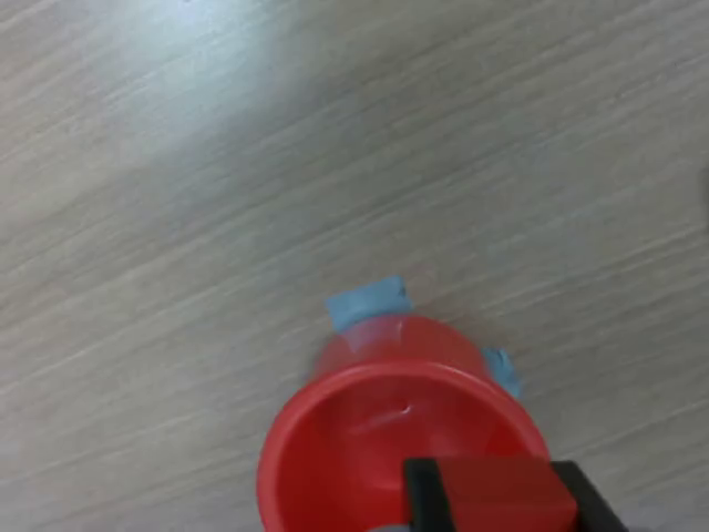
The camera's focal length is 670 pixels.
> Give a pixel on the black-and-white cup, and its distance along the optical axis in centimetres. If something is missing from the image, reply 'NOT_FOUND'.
NOT_FOUND
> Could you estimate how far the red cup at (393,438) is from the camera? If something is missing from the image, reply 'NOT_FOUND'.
28.7 centimeters
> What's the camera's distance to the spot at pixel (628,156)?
26.0 centimeters
